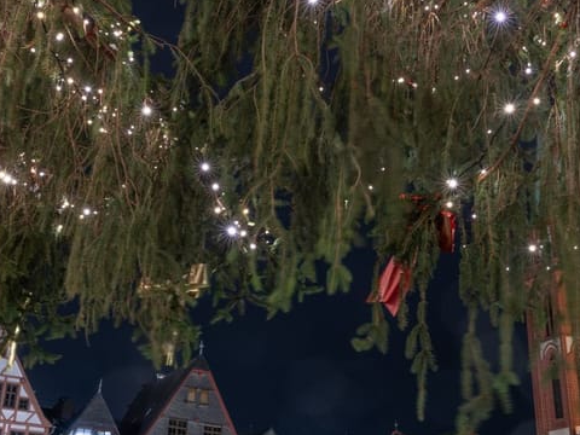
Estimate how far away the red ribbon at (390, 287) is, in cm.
409.4
